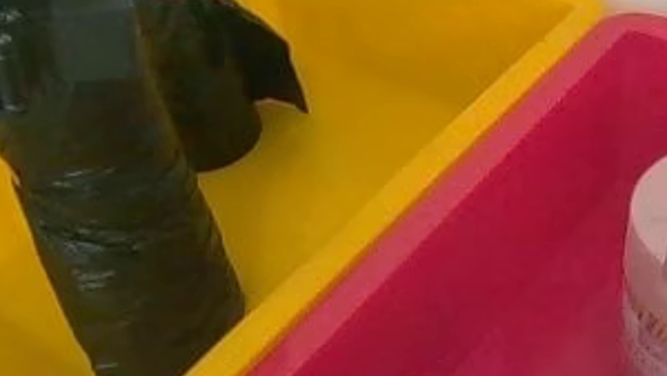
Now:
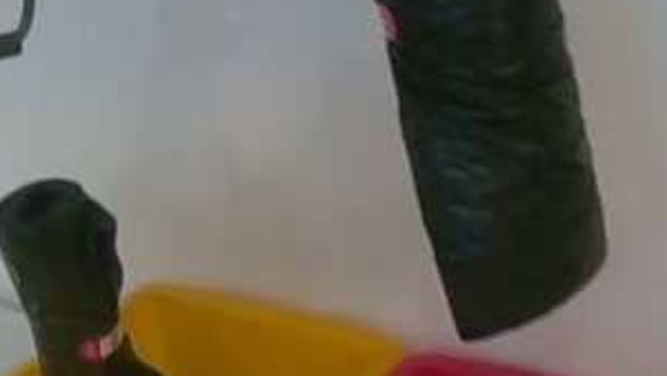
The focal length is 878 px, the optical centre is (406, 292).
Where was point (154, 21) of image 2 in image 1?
out of view
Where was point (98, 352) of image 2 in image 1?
out of view
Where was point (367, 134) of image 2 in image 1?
out of view
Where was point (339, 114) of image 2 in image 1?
out of view
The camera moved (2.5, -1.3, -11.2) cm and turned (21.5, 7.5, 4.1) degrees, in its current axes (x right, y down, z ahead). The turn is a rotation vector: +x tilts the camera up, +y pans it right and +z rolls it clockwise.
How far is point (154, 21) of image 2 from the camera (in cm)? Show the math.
Match in image 1: out of view, so can't triangulate
Depth ≈ 44.2 cm
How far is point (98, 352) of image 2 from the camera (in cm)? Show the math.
Match in image 1: out of view, so can't triangulate
Depth ≈ 41.7 cm
